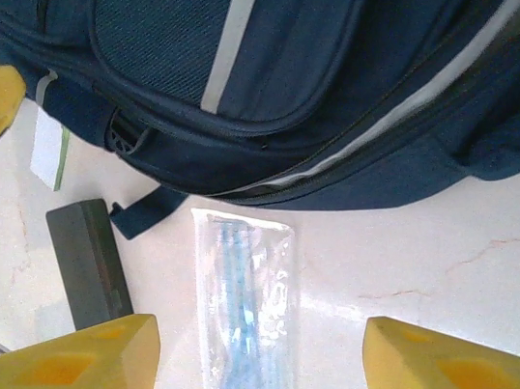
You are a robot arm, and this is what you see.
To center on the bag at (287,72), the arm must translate right.
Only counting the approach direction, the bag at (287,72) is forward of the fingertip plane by 10.9 centimeters.
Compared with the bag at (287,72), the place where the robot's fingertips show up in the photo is lower.
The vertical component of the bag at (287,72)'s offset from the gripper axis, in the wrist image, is 4.6 centimeters up.
